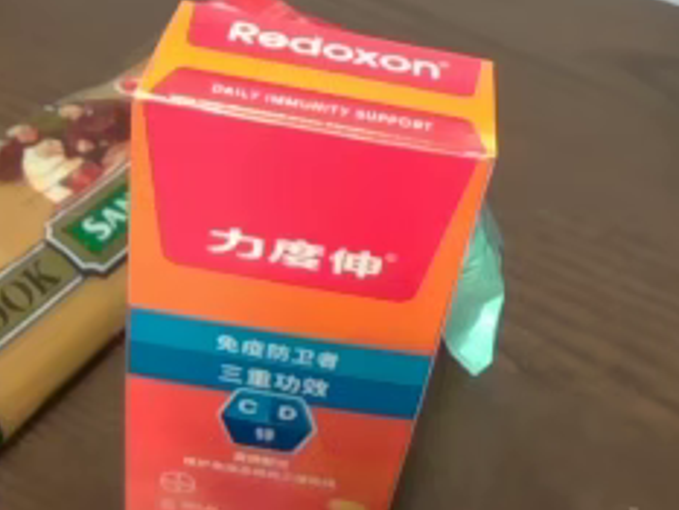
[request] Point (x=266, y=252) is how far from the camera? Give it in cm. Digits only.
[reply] 19.5
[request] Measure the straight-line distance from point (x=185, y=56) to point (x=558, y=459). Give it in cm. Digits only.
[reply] 19.0
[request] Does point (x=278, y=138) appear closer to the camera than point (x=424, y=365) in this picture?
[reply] Yes
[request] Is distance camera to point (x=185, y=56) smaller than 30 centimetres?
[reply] Yes
